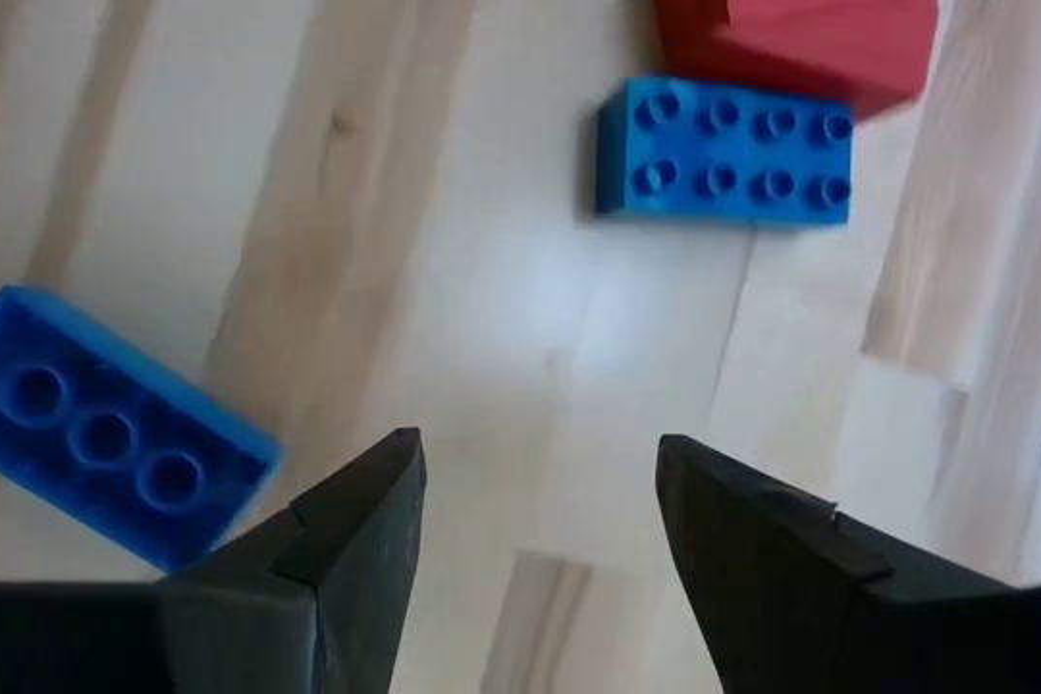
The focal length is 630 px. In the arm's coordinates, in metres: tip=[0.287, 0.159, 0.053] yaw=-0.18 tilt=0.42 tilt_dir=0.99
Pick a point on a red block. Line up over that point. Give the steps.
Red block: at (837, 49)
Where the gripper would land: (491, 426)
Gap right in the picture ≈ 0.081 m
Gap up in the picture ≈ 0.094 m
Picture right, in the arm's axes = (cos(yaw), sin(yaw)) = (cos(-0.18), sin(-0.18)) = (0.984, -0.179)
Picture up, in the arm's axes = (-sin(yaw), cos(yaw)) = (0.179, 0.984)
Move = gap right * picture right + gap up * picture up = 0.081 * (0.984, -0.179) + 0.094 * (0.179, 0.984) = (0.097, 0.078) m
New position = tip + move = (0.287, 0.159) + (0.097, 0.078) = (0.384, 0.237) m
Length of the move = sqrt(0.097^2 + 0.078^2) = 0.124 m
Lined up to begin with (within 0.02 m)? 0.124 >= 0.02, so no
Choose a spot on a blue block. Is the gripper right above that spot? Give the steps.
Blue block: at (45, 396)
Where the gripper would land: (491, 426)
Gap right in the picture ≈ -0.098 m
Gap up in the picture ≈ 0.010 m
Picture right, in the arm's axes = (cos(yaw), sin(yaw)) = (cos(-0.18), sin(-0.18)) = (0.984, -0.179)
Picture up, in the arm's axes = (-sin(yaw), cos(yaw)) = (0.179, 0.984)
Move = gap right * picture right + gap up * picture up = -0.098 * (0.984, -0.179) + 0.010 * (0.179, 0.984) = (-0.095, 0.027) m
New position = tip + move = (0.287, 0.159) + (-0.095, 0.027) = (0.192, 0.186) m
Length of the move = sqrt((-0.095)^2 + 0.027^2) = 0.099 m
Lined up (within 0.02 m)? 0.099 >= 0.02, so no
